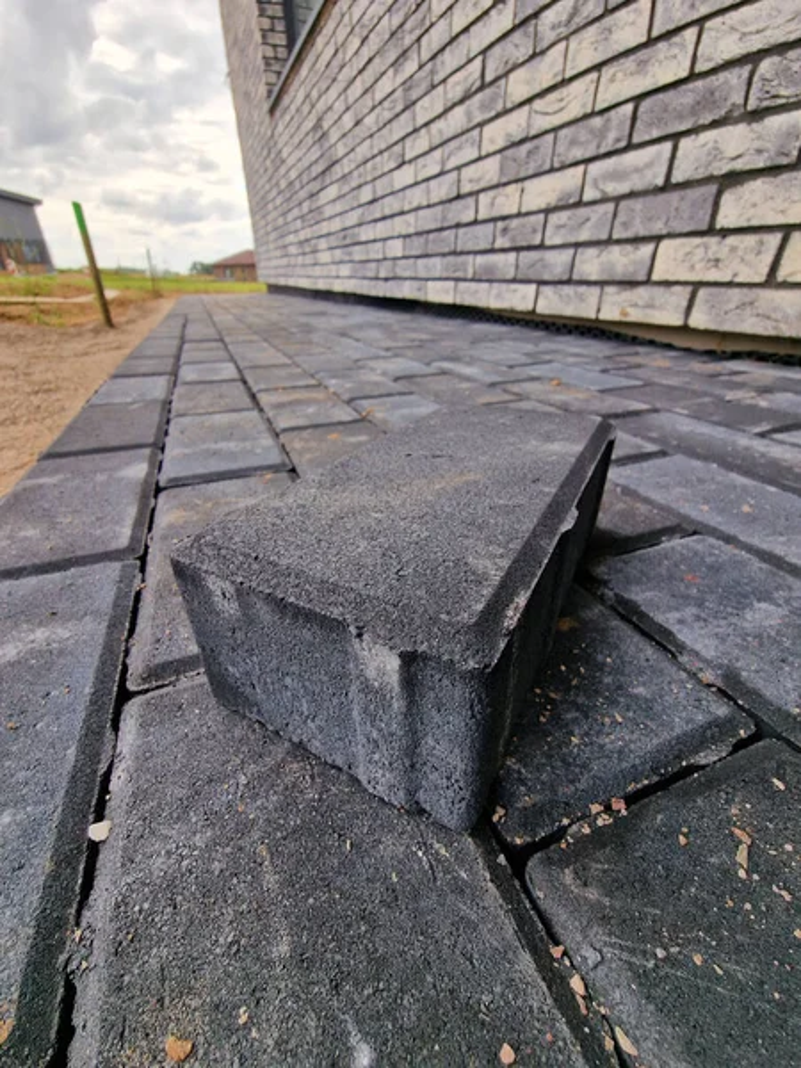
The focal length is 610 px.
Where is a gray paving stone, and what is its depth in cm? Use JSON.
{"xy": [291, 915], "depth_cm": 14.1}
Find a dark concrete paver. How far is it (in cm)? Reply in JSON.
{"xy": [604, 725], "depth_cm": 18.3}
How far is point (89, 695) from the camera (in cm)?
20.0
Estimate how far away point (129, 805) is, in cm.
16.5
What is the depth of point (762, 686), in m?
0.196
